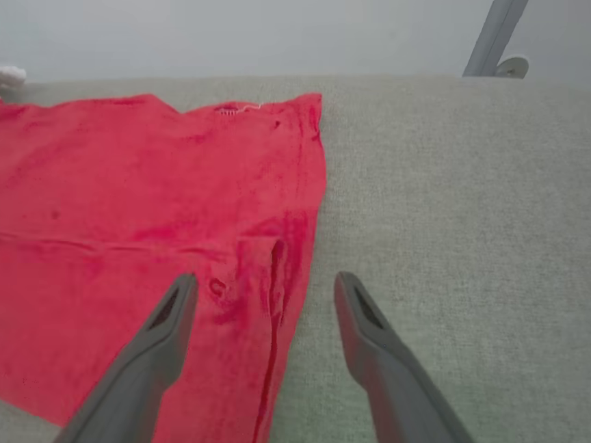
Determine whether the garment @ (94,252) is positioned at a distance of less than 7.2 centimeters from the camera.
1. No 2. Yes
1
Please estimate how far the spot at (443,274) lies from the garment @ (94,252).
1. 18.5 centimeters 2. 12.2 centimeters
1
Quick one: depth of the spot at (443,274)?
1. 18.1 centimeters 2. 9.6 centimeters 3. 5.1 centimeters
1
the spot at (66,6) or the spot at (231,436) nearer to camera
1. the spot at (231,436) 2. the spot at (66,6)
1
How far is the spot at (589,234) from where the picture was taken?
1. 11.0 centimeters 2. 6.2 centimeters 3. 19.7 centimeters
3
